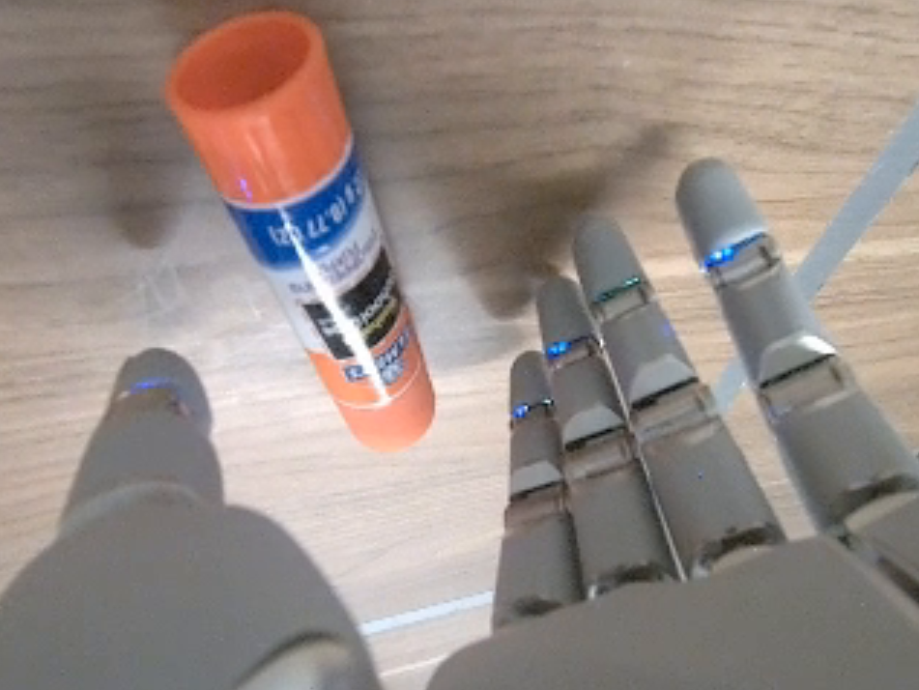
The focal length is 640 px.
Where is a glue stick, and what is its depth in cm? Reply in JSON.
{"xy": [314, 227], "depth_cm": 11.9}
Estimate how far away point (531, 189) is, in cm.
16.1
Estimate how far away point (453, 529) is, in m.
0.302
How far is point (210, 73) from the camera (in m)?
0.108
